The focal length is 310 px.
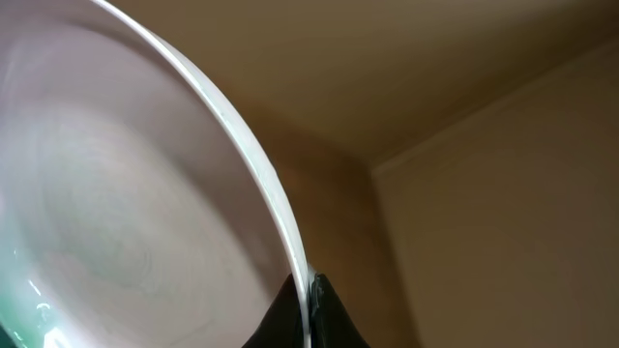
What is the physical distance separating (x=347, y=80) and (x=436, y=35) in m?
0.177

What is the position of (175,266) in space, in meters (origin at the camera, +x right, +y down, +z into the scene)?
(-0.054, 0.038, 0.128)

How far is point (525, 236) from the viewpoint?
57.8 centimetres

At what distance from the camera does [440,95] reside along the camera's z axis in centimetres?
69.6

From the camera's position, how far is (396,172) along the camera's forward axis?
0.812 metres

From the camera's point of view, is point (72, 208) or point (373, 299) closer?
point (72, 208)

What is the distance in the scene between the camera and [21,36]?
0.110 meters

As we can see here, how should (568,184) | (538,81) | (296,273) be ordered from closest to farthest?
(296,273) < (568,184) < (538,81)

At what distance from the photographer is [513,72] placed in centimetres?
66.4

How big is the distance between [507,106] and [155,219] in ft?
2.481

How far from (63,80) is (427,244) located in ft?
2.338

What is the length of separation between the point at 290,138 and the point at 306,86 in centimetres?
11.8

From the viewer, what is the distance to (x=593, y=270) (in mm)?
502

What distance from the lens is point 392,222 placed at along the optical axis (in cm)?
77.3

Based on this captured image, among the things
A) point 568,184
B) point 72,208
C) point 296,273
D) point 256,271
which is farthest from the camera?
point 568,184

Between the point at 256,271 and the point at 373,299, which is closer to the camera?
the point at 256,271

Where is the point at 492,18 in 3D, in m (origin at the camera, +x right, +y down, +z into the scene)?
(0.327, -0.271, 0.546)

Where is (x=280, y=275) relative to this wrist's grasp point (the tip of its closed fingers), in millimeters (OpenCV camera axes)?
(-9, -1, 10)

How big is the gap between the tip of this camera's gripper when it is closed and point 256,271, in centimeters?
2.2

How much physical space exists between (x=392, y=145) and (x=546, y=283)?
0.433m

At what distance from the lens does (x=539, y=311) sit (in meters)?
0.531

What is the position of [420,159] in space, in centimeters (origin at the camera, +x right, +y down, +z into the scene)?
(28.1, -3.4, 77.6)

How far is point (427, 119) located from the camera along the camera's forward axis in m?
0.760

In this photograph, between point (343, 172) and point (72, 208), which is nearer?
point (72, 208)

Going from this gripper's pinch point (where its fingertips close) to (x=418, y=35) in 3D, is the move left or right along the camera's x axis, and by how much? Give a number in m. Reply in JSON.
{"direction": "right", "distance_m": 0.199}

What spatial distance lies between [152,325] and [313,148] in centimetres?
61.2

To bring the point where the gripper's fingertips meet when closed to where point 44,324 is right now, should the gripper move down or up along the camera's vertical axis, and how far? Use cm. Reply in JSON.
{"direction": "down", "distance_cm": 4.5}
